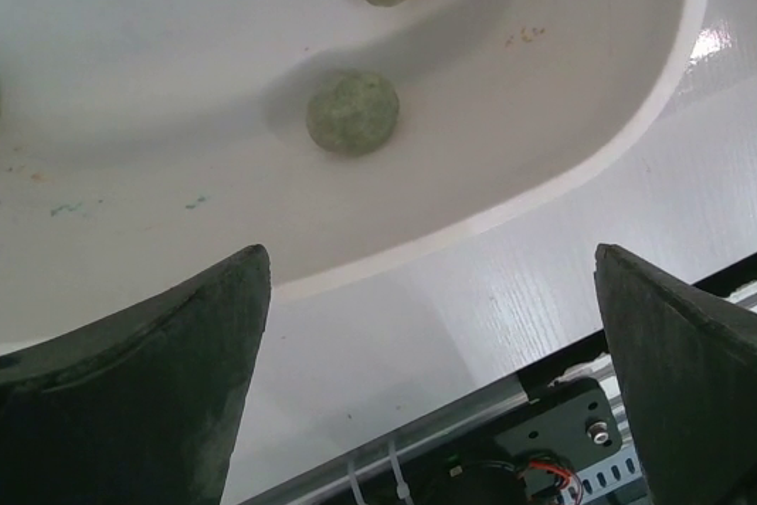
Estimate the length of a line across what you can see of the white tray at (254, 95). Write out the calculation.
Physical size ≈ 23.0 cm
Opposite edges: (4, 95), (668, 95)
Apparent size = 668 - 4 = 664 px
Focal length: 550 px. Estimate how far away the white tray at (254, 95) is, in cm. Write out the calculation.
Depth = focal length × physical size / apparent size = 550 × 23.0 / 664 = 19.1 cm
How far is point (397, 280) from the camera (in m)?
0.273
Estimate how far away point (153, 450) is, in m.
0.089
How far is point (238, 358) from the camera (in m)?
0.125
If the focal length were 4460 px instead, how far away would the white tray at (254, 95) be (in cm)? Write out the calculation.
Depth = focal length × physical size / apparent size = 4460 × 23.0 / 664 = 154.5 cm
